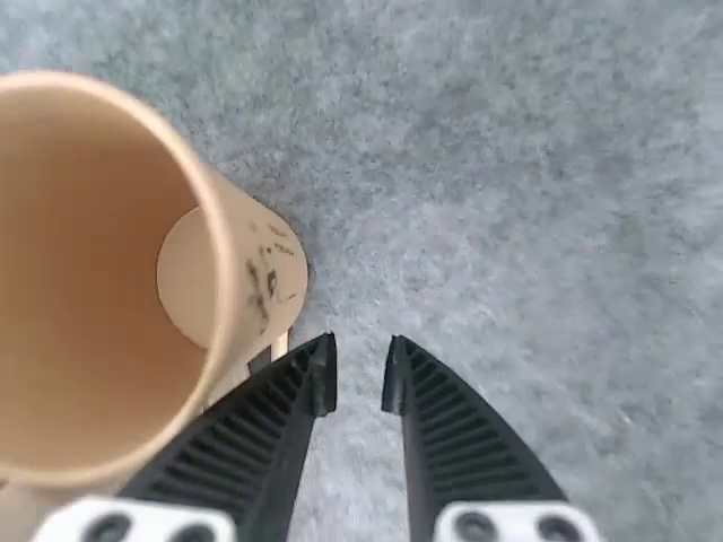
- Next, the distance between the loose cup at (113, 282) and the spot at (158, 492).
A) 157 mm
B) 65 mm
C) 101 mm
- C
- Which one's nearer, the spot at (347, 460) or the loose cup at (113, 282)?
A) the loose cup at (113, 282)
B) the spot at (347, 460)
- A
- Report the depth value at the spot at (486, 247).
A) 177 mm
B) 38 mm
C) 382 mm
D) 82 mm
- A
